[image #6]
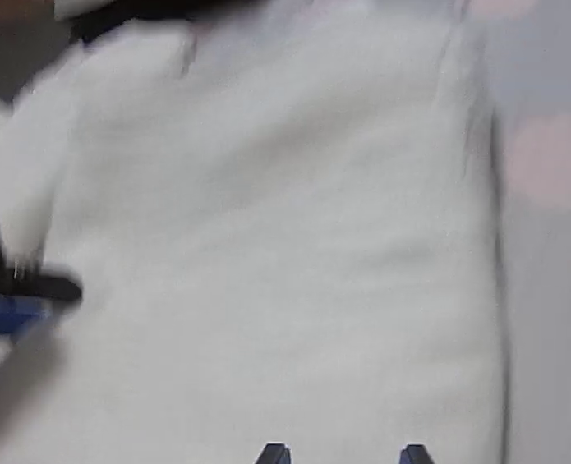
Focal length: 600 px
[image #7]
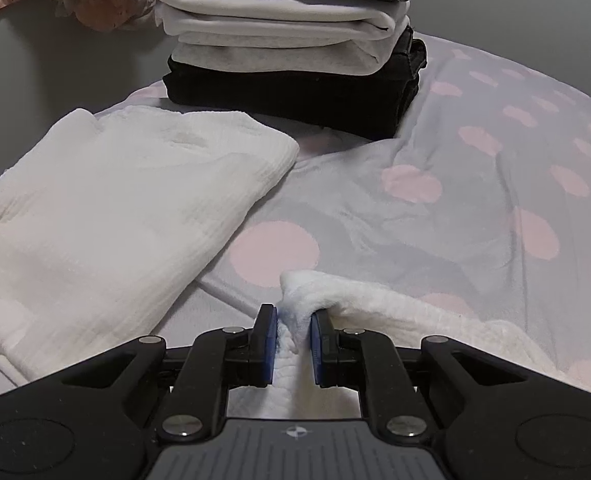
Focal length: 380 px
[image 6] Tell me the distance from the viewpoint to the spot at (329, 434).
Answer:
0.215 m
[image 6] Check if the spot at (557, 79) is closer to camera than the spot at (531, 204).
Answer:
no
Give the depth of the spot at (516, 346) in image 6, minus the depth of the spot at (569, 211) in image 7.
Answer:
-0.160 m
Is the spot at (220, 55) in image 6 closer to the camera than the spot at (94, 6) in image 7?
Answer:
yes
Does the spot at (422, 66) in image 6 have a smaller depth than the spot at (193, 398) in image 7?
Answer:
no
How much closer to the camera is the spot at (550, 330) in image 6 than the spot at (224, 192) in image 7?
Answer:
0.095 m
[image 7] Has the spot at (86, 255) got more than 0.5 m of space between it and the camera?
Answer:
no
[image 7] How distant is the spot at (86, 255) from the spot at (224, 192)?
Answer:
0.122 m
